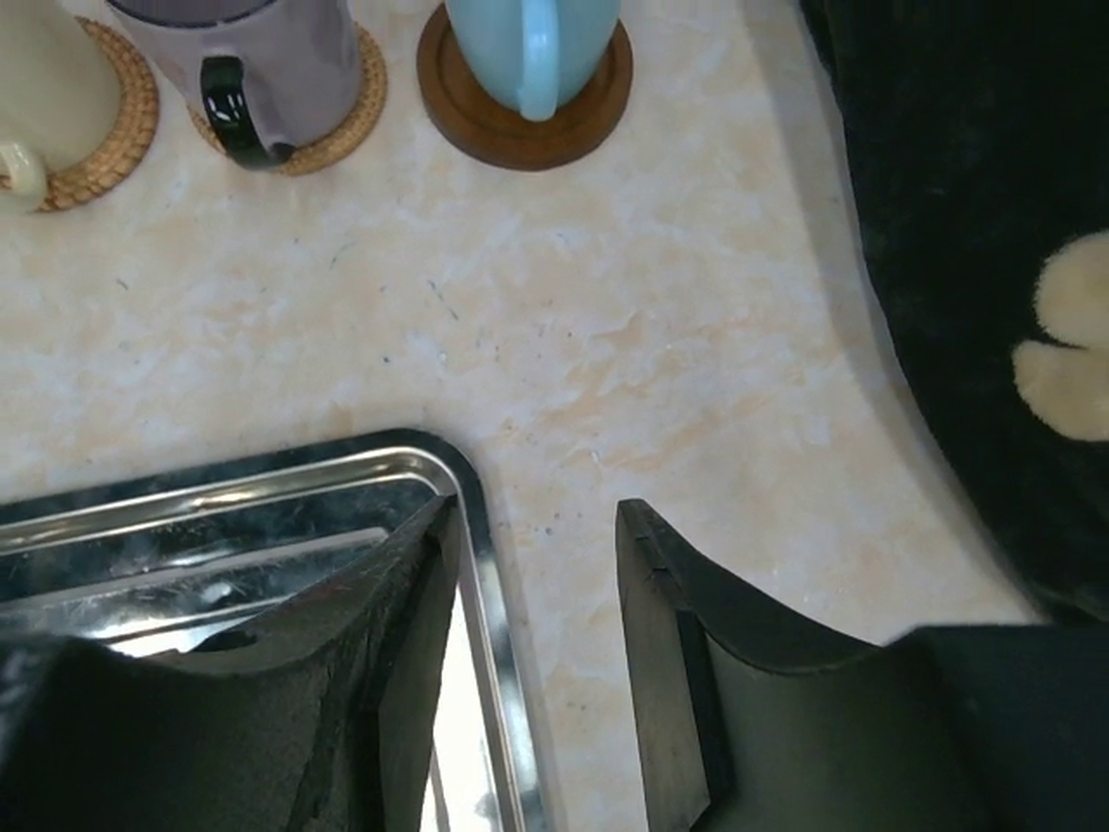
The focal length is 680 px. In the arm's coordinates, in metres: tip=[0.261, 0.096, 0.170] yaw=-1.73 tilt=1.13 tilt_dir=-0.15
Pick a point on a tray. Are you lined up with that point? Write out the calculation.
Tray: pixel (151, 564)
Going straight down, the gripper lands at: (540, 557)
Gap right in the picture ≈ -0.168 m
Gap up in the picture ≈ -0.005 m
Picture right, in the arm's axes = (cos(yaw), sin(yaw)) = (cos(-1.73), sin(-1.73)) = (-0.159, -0.987)
Picture up, in the arm's axes = (-sin(yaw), cos(yaw)) = (0.987, -0.159)
Move = gap right · picture right + gap up · picture up = -0.168 · (-0.159, -0.987) + (-0.005) · (0.987, -0.159) = (0.022, 0.167) m
Target = tip + move = (0.261, 0.096) + (0.022, 0.167) = (0.283, 0.263) m
Length of the move = √(0.022² + 0.167²) = 0.168 m
Lined up (within 0.02 m)? 0.168 ≥ 0.02, so no
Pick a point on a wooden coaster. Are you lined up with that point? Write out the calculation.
Wooden coaster: pixel (482, 129)
Going straight down, the gripper lands at: (540, 557)
Gap right in the picture ≈ -0.031 m
Gap up in the picture ≈ 0.203 m
Picture right, in the arm's axes = (cos(yaw), sin(yaw)) = (cos(-1.73), sin(-1.73)) = (-0.159, -0.987)
Picture up, in the arm's axes = (-sin(yaw), cos(yaw)) = (0.987, -0.159)
Move = gap right · picture right + gap up · picture up = -0.031 · (-0.159, -0.987) + 0.203 · (0.987, -0.159) = (0.205, -0.002) m
Target = tip + move = (0.261, 0.096) + (0.205, -0.002) = (0.466, 0.094) m
Length of the move = √(0.205² + (-0.002)²) = 0.205 m
Lined up (within 0.02 m)? 0.205 ≥ 0.02, so no
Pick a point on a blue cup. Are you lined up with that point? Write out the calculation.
Blue cup: pixel (532, 52)
Going straight down, the gripper lands at: (540, 557)
Gap right in the picture ≈ -0.004 m
Gap up in the picture ≈ 0.165 m
Picture right, in the arm's axes = (cos(yaw), sin(yaw)) = (cos(-1.73), sin(-1.73)) = (-0.159, -0.987)
Picture up, in the arm's axes = (-sin(yaw), cos(yaw)) = (0.987, -0.159)
Move = gap right · picture right + gap up · picture up = -0.004 · (-0.159, -0.987) + 0.165 · (0.987, -0.159) = (0.163, -0.022) m
Target = tip + move = (0.261, 0.096) + (0.163, -0.022) = (0.424, 0.074) m
Length of the move = √(0.163² + (-0.022)²) = 0.164 m
Lined up (within 0.02 m)? 0.164 ≥ 0.02, so no
